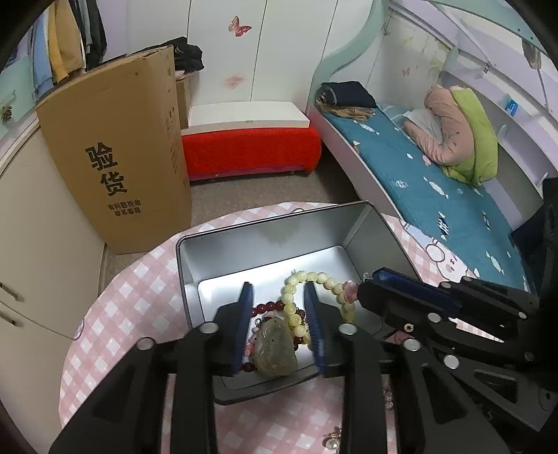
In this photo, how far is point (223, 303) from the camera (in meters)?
0.165

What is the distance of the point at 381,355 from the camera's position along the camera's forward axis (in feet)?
0.206

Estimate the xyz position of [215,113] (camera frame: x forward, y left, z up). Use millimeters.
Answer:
(1015, 356, 662)

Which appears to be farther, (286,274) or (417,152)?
(417,152)

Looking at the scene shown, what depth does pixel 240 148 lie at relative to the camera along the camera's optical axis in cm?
105.2

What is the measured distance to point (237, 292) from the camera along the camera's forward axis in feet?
0.567

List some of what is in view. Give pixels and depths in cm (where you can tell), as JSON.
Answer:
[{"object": "pearl earring", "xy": [331, 442]}, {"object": "silver metal tin", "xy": [265, 241], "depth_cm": 15.4}, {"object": "dark red bead bracelet", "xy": [269, 308]}, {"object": "cream bead bracelet", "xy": [314, 279]}, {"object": "red bench", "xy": [251, 150], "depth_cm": 108.3}, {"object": "bed", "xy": [436, 175], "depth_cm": 94.8}]

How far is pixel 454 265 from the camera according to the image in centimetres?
22.4

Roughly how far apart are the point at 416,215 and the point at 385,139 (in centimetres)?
58.0

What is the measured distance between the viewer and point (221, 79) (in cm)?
99.8

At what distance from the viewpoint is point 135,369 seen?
5.0 cm

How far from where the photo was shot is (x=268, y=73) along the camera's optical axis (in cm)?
104.1

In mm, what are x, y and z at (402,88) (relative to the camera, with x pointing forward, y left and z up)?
(1222, -977, 1163)

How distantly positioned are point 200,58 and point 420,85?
1.660 meters

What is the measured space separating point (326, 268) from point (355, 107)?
1241 millimetres

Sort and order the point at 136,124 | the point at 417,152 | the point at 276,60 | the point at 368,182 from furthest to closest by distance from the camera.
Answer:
the point at 417,152 > the point at 276,60 > the point at 368,182 > the point at 136,124

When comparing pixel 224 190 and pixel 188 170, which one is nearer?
pixel 188 170

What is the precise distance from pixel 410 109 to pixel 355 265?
74.90 inches
